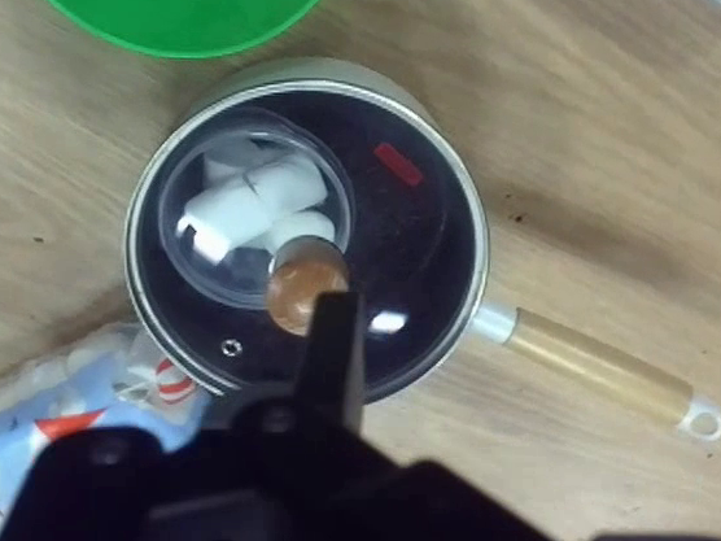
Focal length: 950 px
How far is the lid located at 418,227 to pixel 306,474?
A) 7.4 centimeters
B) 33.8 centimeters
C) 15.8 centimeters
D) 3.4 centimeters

B

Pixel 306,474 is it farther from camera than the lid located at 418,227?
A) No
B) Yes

A

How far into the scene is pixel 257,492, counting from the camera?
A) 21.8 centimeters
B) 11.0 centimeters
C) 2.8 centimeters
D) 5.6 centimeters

B

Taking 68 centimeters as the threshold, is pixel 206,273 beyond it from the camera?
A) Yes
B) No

B

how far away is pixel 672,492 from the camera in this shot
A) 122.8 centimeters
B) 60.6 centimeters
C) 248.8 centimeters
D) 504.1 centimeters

B

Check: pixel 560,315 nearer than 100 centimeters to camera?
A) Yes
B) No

A

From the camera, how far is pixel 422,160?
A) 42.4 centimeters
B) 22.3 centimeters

A

